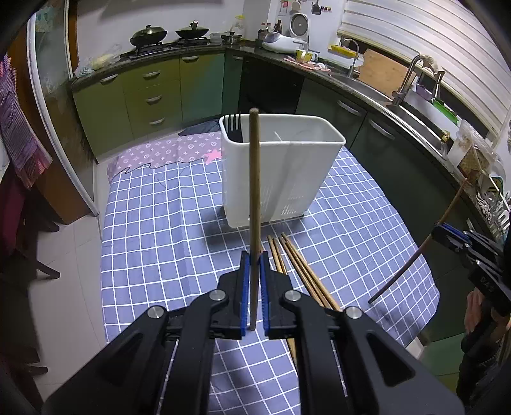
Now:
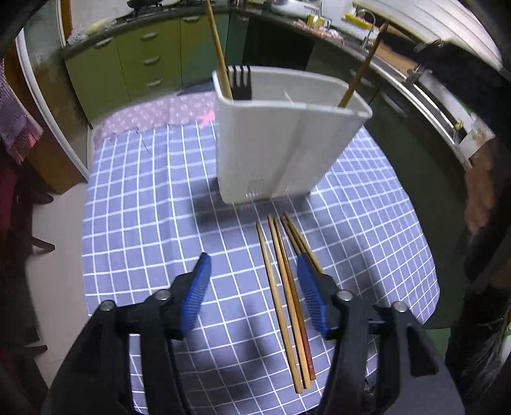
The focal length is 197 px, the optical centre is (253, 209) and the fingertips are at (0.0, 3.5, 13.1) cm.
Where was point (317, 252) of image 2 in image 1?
[313, 265]
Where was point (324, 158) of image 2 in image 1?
[311, 185]
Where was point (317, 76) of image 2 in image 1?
[298, 116]
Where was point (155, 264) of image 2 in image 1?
[170, 279]
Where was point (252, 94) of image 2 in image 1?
[248, 135]
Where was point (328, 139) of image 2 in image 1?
[311, 168]
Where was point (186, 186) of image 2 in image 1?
[197, 214]
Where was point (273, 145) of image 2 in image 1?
[266, 175]
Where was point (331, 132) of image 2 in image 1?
[311, 160]
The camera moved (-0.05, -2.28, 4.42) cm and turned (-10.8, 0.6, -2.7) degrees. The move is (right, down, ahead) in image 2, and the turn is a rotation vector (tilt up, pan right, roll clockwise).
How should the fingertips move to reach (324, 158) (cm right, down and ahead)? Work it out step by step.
Same point in image 1: (311, 185)
Lens distortion: too large to triangulate
Estimated depth ~ 20.4 cm
Right of the camera ~ 7.8 cm
Down from the camera ~ -5.6 cm
From the fingertips = (right, down, depth) - fingertips = (7.8, -5.6, 20.4) - (0.0, 3.5, 13.1) = (7.8, -9.1, 7.3) cm
Between the fingers? no
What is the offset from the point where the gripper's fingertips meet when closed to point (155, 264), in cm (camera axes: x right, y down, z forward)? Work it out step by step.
Same point in image 1: (170, 279)
Lens distortion: significant, but it mostly cancels in the depth
With the camera's turn undone = (170, 279) rotated by (10.8, -0.6, 2.7) degrees = (169, 236)
Disparity in y = 236 - 264 = -28 px
Pixels from centre = 236 - 209 = 27 px
Depth = (focal length * move down - pixels from centre * move ahead) / disparity = (197 * (-2.28) - 27 * 4.42) / (-28) = (-449.16 - 119.34) / (-28) = -568.5 / (-28) = 20.3 cm
Right of the camera ~ -11.5 cm
Down from the camera ~ 6.5 cm
From the fingertips = (right, down, depth) - fingertips = (-11.5, 6.5, 20.3) - (0.0, 3.5, 13.1) = (-11.5, 3.0, 7.2) cm
Between the fingers? no
